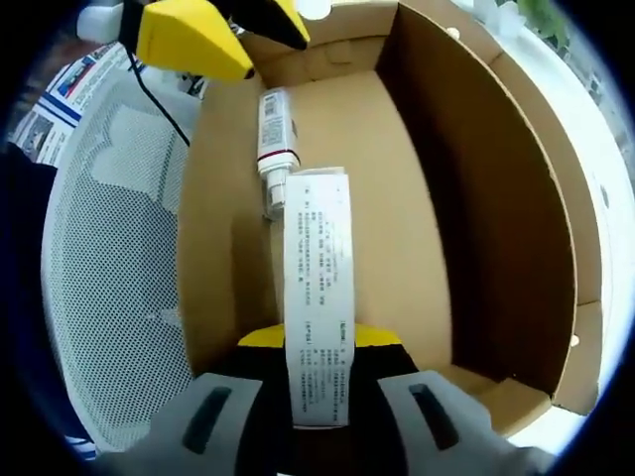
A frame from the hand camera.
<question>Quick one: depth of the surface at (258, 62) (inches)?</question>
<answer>5.9</answer>
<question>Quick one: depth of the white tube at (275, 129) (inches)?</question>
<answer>5.5</answer>
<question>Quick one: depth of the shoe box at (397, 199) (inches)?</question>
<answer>5.5</answer>
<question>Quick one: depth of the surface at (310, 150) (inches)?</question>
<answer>6.4</answer>
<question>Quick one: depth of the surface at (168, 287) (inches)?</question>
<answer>6.7</answer>
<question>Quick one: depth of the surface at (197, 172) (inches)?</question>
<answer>3.2</answer>
